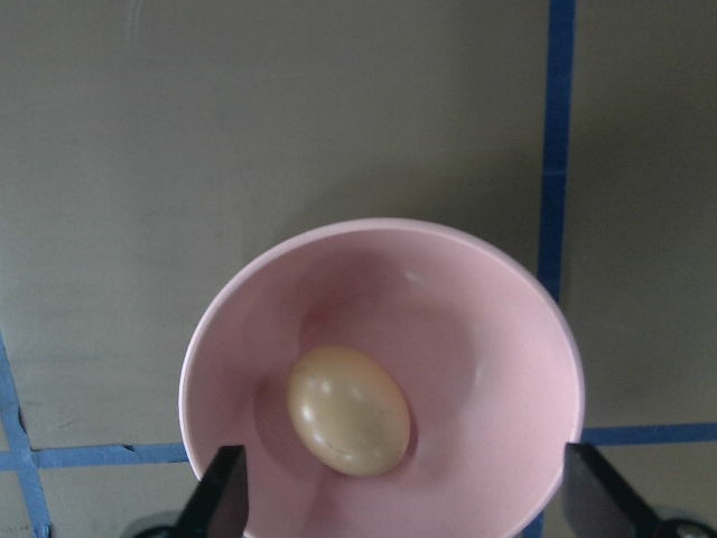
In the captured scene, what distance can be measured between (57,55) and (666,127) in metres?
0.234

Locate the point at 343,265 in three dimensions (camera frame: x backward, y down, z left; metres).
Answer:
(-0.192, -0.001, 0.007)

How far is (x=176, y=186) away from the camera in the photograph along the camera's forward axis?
20.6cm

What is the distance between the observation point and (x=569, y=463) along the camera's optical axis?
0.141 m

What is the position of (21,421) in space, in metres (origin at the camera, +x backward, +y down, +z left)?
(-0.235, 0.070, 0.155)

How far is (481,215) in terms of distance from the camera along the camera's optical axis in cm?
21.0

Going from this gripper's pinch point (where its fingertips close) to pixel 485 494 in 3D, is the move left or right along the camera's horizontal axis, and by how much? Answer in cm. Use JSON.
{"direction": "right", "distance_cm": 3.5}

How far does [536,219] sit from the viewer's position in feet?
0.691

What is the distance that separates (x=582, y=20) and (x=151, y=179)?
0.574 ft

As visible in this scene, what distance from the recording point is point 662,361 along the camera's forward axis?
228 millimetres

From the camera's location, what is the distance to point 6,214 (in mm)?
209

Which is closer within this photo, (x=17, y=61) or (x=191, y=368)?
(x=191, y=368)

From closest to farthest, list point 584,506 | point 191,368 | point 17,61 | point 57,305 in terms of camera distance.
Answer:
point 584,506 < point 191,368 < point 17,61 < point 57,305

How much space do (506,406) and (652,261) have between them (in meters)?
0.087

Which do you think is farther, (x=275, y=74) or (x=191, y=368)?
(x=275, y=74)

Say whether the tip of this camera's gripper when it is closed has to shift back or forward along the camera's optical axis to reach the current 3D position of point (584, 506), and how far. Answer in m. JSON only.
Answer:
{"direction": "back", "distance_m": 0.029}

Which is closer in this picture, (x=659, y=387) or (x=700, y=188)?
(x=700, y=188)

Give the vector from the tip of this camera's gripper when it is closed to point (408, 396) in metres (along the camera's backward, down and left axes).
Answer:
(-0.060, -0.004, -0.007)

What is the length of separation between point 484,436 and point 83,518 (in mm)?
196

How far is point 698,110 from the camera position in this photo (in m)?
0.200

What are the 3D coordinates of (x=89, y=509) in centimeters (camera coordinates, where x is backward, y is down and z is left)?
(-24.7, 11.6, 13.1)

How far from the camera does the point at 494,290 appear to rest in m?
0.177

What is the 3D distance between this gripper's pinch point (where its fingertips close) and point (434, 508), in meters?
0.059

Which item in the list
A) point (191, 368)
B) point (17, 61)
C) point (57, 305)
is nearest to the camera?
point (191, 368)

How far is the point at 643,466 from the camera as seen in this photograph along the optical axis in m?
0.243

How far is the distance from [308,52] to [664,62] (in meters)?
0.135

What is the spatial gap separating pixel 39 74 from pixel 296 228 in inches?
4.41
